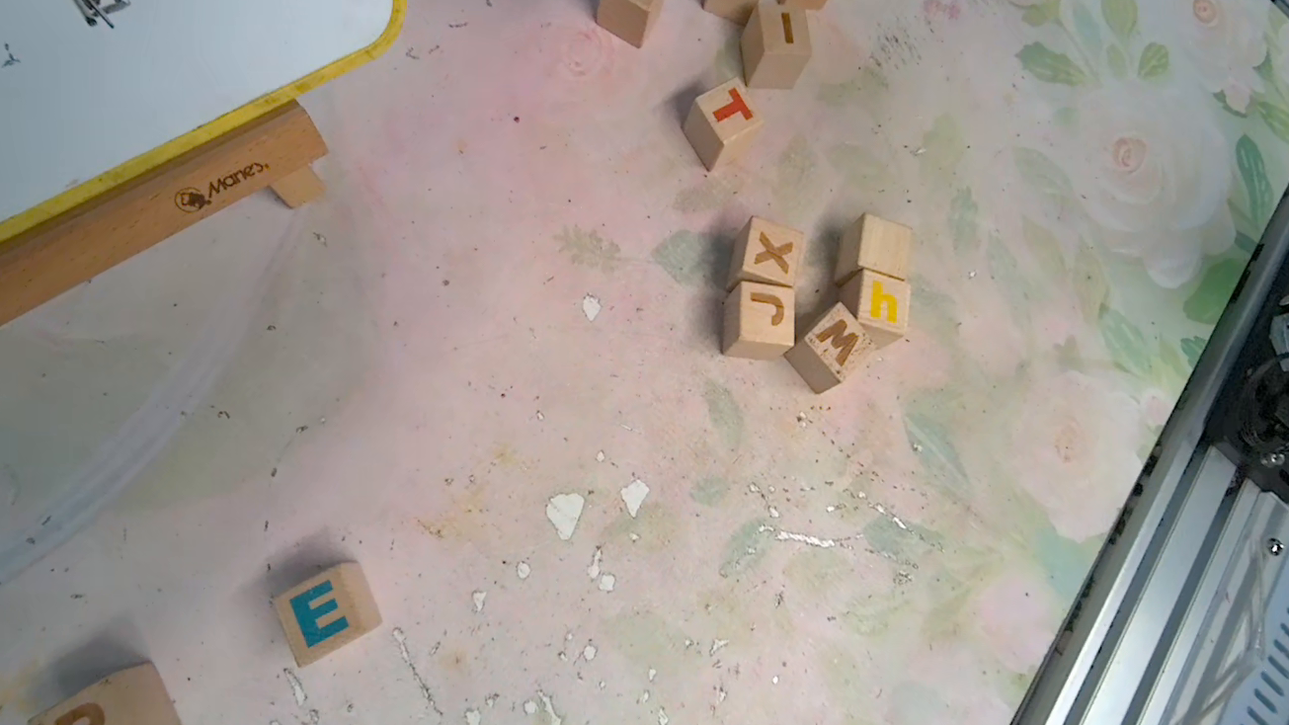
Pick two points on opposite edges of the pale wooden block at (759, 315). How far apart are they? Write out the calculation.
Actual size ≈ 3.5 cm
Endpoints: (756, 357), (762, 284)
Apparent size = sqrt((762 - 756)^2 + (357 - 284)^2) = 73 px
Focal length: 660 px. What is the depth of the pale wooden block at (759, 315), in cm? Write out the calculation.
Depth = focal length * actual size / apparent size = 660 * 3.5 / 73 = 31.6 cm
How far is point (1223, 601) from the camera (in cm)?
39.1
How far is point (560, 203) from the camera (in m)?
0.352
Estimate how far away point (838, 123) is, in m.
0.398
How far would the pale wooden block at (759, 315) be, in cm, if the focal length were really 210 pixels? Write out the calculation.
Depth = focal length * actual size / apparent size = 210 * 3.5 / 73 = 10.1 cm
